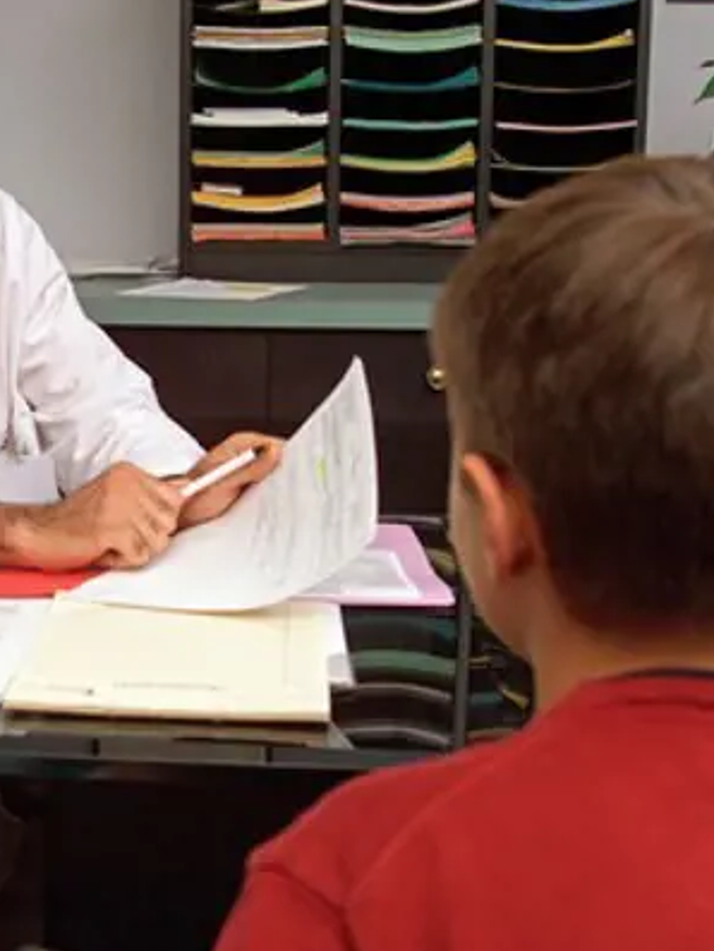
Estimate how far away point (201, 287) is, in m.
2.758
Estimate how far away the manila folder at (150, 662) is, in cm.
119.2
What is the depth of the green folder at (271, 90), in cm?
278.6
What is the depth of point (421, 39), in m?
2.734
